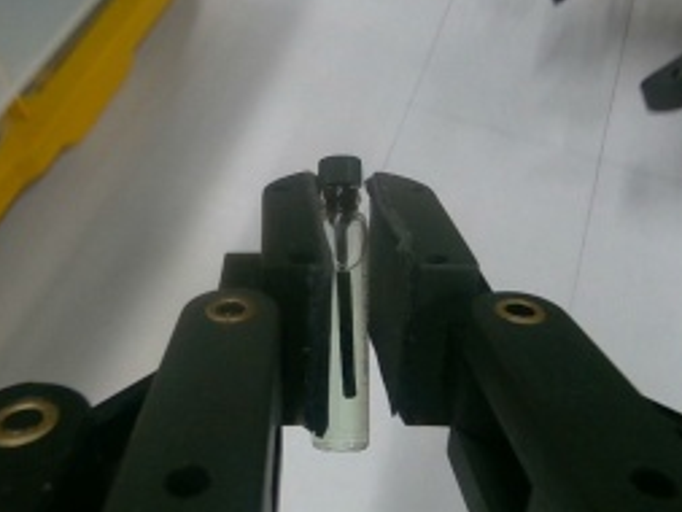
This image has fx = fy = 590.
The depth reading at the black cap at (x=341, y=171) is 9.8 centimeters.
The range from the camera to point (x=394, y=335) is 9.0 centimeters.
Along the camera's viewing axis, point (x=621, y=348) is 23.8 centimeters out.
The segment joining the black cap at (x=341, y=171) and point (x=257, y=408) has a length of 4.9 centimeters.
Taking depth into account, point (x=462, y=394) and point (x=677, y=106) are 21.7 centimeters apart.
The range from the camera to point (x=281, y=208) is 9.9 centimeters.
